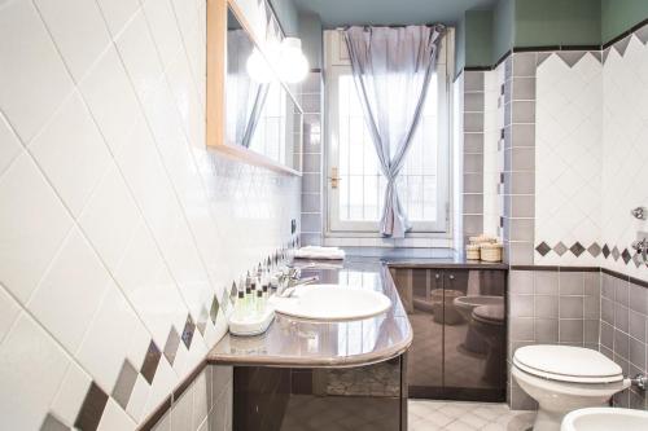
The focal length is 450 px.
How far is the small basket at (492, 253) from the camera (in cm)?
287.5
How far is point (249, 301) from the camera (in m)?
1.477
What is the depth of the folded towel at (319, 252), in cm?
291.4
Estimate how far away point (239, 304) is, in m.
1.461
